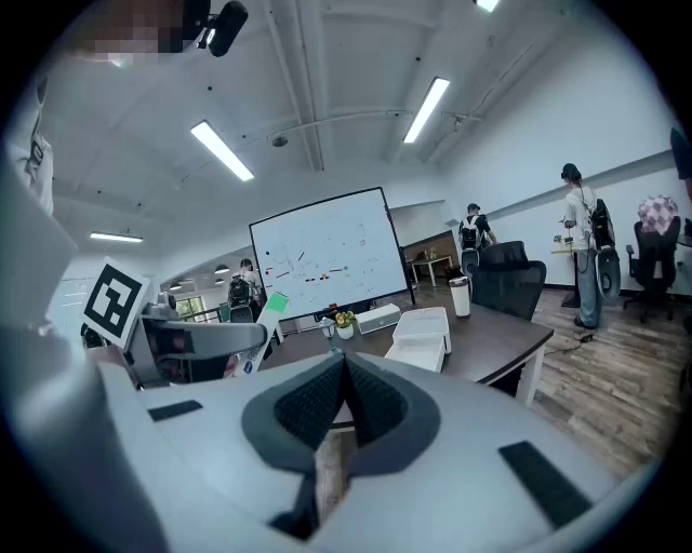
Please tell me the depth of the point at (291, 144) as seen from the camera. roughly 2434 millimeters
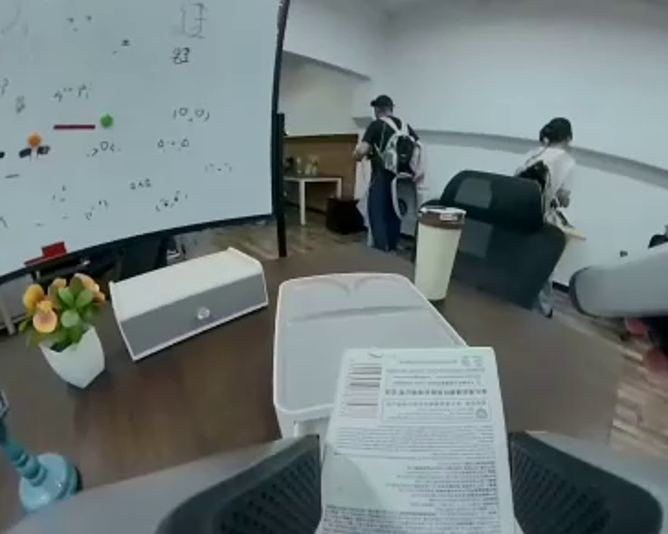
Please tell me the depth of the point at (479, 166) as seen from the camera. roughly 2657 millimeters
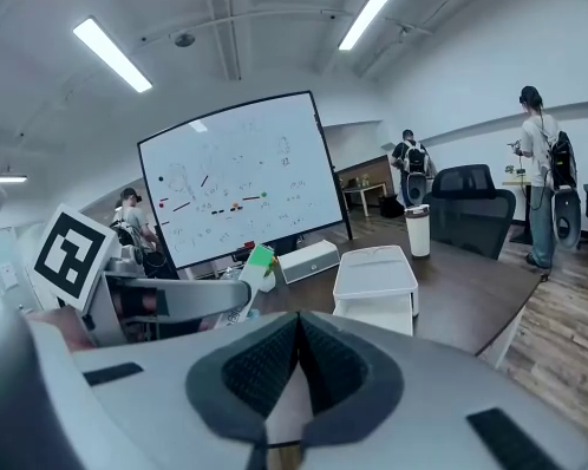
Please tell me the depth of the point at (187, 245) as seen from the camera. roughly 1046 millimeters
